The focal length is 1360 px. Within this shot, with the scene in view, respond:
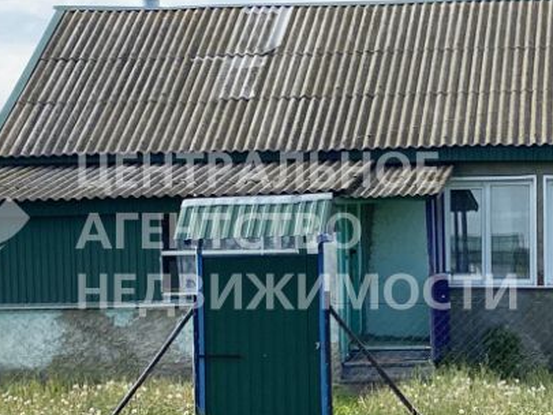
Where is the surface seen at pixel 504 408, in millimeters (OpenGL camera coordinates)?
(2335, -2064, -13793)

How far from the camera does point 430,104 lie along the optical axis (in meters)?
21.8

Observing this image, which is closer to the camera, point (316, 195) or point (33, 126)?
point (316, 195)

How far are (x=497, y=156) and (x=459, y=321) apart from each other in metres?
2.56

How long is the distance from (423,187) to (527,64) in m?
4.12

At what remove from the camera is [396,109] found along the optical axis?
21.9m

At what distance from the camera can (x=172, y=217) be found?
68.1 feet

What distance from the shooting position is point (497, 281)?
66.4ft

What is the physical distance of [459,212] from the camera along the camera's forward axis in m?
20.7

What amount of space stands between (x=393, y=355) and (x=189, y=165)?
15.8 ft

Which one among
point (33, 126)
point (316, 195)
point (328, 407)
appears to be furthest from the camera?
point (33, 126)

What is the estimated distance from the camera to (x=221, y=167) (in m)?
21.6

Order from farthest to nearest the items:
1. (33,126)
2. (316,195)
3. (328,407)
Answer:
(33,126) → (316,195) → (328,407)

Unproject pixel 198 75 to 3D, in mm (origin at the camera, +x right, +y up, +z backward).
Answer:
(-1351, 2299, -23981)

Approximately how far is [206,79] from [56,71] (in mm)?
2760

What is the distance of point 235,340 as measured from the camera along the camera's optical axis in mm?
14049

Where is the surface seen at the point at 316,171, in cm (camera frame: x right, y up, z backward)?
(61, 55, -2079)

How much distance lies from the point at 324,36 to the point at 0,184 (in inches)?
258

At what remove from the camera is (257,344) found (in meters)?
14.0

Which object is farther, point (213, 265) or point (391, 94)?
point (391, 94)

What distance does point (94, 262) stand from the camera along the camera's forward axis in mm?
20670

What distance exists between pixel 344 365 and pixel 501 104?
528 cm

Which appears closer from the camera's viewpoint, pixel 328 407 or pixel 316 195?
pixel 328 407
